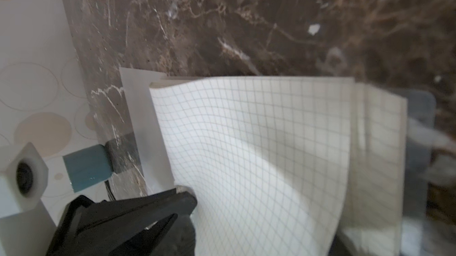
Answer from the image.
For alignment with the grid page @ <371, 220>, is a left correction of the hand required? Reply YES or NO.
NO
